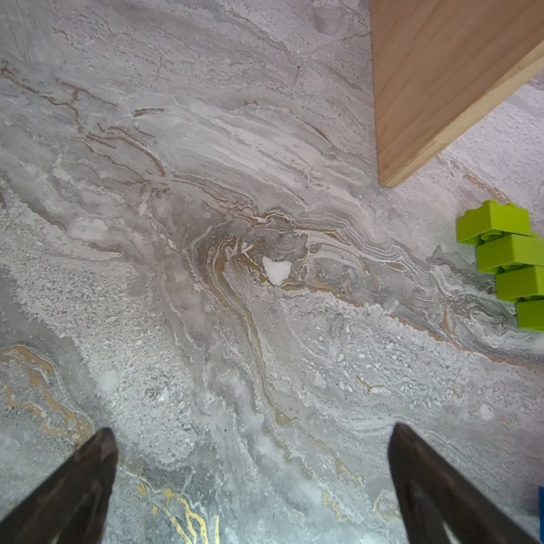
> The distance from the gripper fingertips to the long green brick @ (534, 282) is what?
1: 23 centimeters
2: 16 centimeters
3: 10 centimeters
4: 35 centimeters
1
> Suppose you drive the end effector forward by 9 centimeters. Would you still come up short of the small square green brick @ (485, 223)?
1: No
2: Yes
2
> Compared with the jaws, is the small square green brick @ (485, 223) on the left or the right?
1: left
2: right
2
